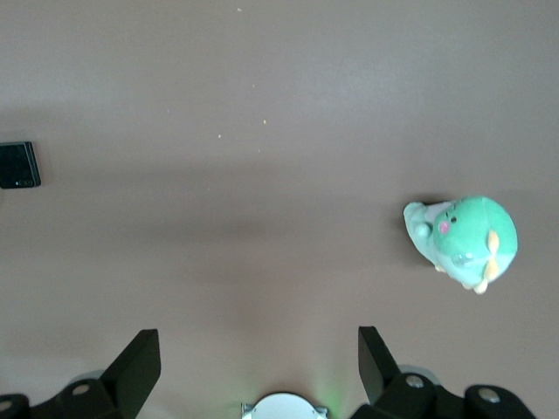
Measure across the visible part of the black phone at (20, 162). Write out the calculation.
Actual size ~ 8.4 cm
Edge pixels: (20, 142), (20, 188)
Size in pixels = 188 - 142 = 46 px
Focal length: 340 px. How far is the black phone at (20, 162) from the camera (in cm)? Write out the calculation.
Depth = focal length * actual size / size in pixels = 340 * 8.4 / 46 = 62.1 cm
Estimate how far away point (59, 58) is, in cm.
57.1
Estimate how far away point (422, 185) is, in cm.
59.1
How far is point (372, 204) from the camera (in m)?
0.605
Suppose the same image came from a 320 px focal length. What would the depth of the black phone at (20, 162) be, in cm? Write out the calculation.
Depth = focal length * actual size / size in pixels = 320 * 8.4 / 46 = 58.4 cm
